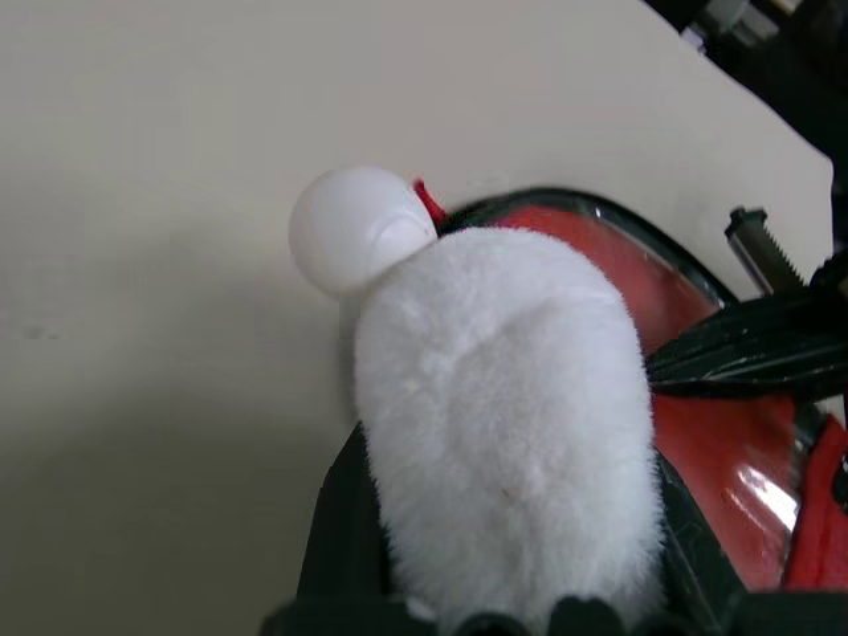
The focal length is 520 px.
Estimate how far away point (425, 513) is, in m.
0.062
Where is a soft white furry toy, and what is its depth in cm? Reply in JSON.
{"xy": [510, 424], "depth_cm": 6.1}
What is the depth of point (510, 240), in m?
0.073
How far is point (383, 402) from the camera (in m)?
0.067
